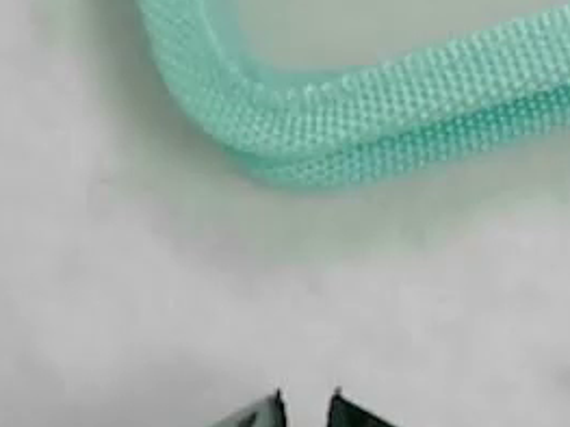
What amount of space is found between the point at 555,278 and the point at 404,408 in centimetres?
3.7

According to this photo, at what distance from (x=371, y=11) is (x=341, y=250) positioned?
4.8 cm

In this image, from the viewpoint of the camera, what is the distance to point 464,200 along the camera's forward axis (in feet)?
0.60

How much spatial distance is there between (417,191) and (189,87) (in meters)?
0.05

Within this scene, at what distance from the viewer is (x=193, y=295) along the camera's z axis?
183 mm

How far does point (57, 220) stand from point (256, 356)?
0.152 ft

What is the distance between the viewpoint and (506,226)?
181 mm

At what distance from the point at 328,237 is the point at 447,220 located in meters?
0.02

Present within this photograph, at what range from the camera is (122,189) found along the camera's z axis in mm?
189

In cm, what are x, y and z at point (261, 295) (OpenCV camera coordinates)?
(-0.4, 1.5, 18.2)

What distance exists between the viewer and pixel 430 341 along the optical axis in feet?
0.59

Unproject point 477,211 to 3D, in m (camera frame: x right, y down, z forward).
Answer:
(0.036, 0.000, 0.182)

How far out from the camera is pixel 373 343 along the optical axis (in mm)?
179

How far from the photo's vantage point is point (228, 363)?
180 mm

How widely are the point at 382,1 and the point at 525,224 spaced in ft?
0.17

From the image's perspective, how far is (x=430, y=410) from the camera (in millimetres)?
176

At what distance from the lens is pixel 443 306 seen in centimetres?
18.0

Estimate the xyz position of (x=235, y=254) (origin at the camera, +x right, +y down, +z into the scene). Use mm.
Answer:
(-9, 8, 184)
